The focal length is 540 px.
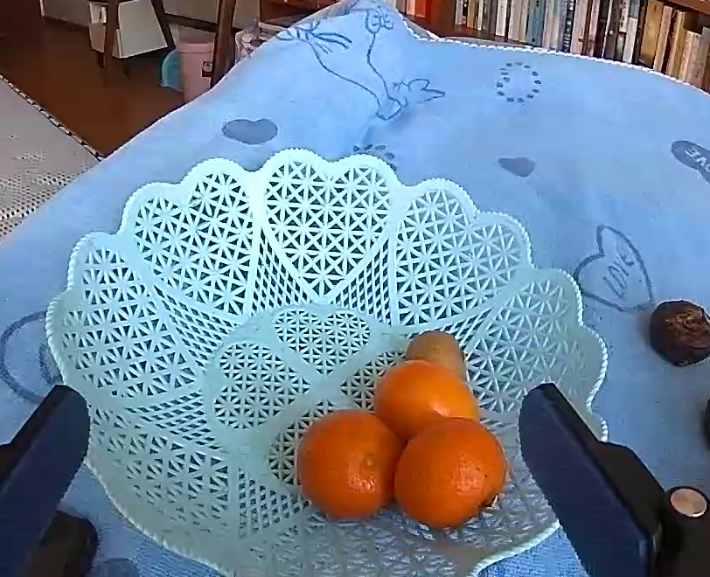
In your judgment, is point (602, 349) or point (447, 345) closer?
point (602, 349)

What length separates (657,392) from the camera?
246 millimetres

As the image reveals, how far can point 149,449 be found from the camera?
0.588 feet

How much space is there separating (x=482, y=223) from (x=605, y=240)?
12.2cm

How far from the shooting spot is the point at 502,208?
348 millimetres

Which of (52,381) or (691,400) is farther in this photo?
(691,400)

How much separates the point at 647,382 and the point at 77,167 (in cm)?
120.4

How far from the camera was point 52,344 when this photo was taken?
6.33 inches

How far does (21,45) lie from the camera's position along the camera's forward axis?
11.028 ft

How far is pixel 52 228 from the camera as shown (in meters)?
0.238

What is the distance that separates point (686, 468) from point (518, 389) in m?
0.099

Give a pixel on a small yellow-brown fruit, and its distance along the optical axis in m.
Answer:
(437, 355), 0.230 m

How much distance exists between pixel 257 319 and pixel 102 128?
227.9 centimetres

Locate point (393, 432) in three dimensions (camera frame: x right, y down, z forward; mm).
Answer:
(14, 52, 191)

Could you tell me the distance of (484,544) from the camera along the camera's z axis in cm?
15.4

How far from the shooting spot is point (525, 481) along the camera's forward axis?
181mm

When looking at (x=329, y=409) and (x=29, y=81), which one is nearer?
(x=329, y=409)

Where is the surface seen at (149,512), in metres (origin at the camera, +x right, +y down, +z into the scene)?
(-0.057, 0.066, 0.138)
